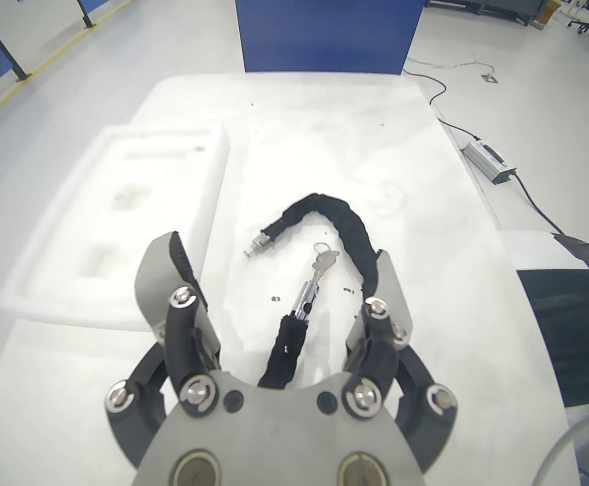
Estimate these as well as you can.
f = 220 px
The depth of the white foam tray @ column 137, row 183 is 292 mm.
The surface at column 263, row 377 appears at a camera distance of 196 mm.
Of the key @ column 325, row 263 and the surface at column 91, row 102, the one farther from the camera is the surface at column 91, row 102.
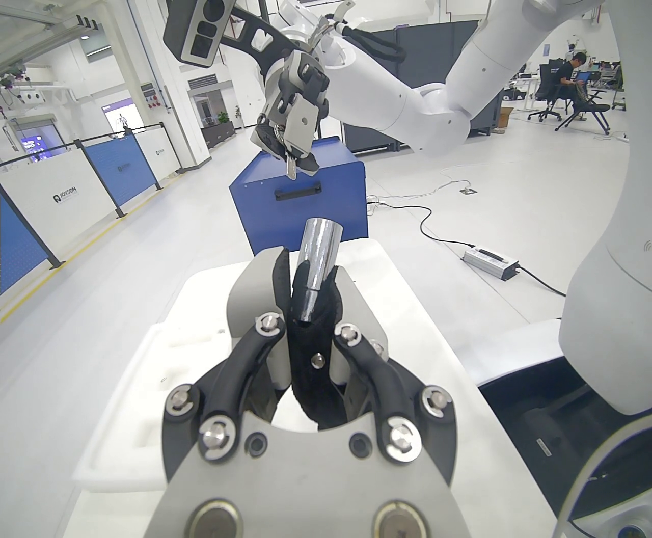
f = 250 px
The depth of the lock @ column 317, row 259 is 119 mm.
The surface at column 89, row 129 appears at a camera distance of 4659 mm.
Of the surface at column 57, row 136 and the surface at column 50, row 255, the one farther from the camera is the surface at column 57, row 136.
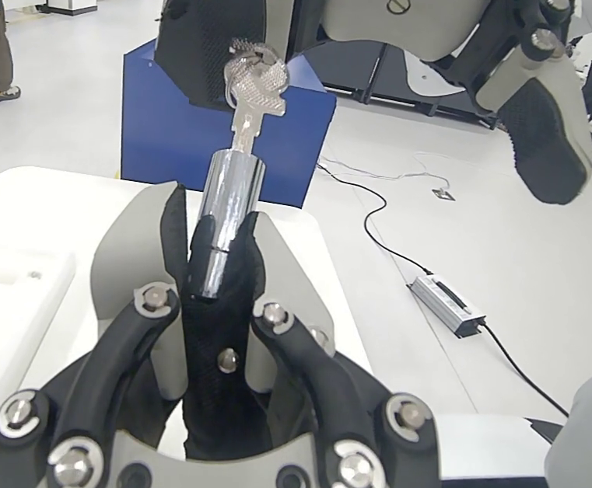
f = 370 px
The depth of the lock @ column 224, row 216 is 118 mm.
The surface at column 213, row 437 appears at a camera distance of 111 mm.
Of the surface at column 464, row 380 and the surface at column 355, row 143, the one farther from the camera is the surface at column 355, row 143.
